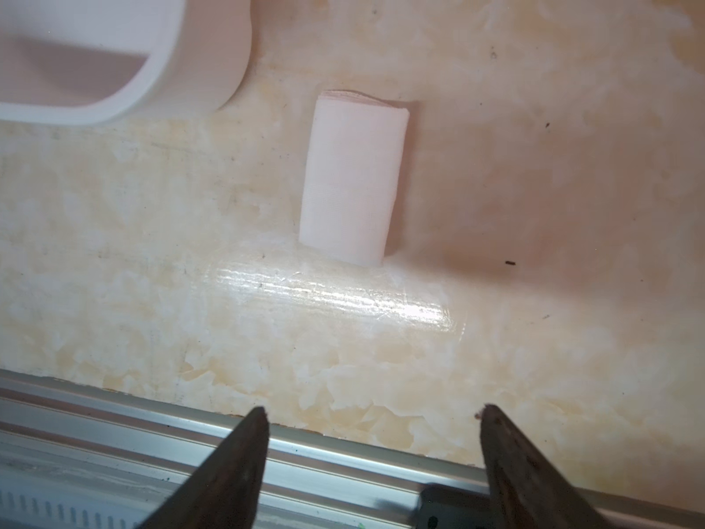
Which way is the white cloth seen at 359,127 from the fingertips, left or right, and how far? Left by 0.8 centimeters
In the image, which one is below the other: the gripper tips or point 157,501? Point 157,501
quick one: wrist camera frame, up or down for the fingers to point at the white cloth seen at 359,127 Up
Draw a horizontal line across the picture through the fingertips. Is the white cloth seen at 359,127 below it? No
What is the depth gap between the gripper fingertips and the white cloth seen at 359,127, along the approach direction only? 10.2 centimeters
